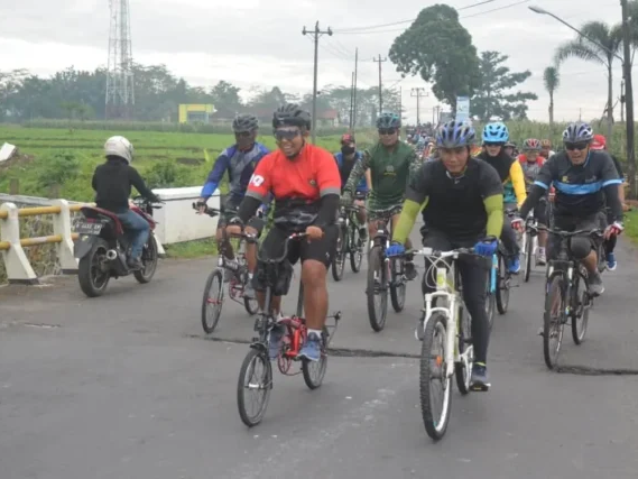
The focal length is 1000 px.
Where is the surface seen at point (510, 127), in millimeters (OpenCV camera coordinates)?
(14207, -8308, 73726)

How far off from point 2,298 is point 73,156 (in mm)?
21124

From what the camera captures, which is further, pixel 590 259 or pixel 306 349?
pixel 590 259

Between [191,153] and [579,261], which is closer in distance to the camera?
[579,261]

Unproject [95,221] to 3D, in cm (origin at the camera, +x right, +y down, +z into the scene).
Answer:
(-254, -20, 1135)

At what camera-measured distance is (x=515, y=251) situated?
10411mm

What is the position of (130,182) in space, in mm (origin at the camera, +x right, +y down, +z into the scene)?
(-2216, -673, 11715)

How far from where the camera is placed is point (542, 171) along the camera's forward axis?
8997mm

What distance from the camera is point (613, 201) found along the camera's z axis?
28.2ft

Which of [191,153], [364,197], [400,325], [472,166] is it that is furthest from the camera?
[191,153]

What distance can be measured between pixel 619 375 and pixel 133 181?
6275 mm

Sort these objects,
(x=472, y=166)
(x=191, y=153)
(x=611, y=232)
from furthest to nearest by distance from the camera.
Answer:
(x=191, y=153) → (x=611, y=232) → (x=472, y=166)

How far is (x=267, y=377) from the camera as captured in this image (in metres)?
6.26

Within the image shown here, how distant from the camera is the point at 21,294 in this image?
37.5 ft

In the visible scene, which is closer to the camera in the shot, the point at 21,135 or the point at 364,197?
the point at 364,197

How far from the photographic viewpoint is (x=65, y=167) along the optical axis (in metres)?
30.4

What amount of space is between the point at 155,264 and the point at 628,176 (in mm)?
23911

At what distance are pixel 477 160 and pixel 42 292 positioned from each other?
22.2 feet

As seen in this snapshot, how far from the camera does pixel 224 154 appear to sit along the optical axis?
10.4 m

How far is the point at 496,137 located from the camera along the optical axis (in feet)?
35.3

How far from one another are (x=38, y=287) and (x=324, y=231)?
625cm

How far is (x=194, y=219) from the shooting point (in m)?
17.2

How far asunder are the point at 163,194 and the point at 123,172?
15.1ft
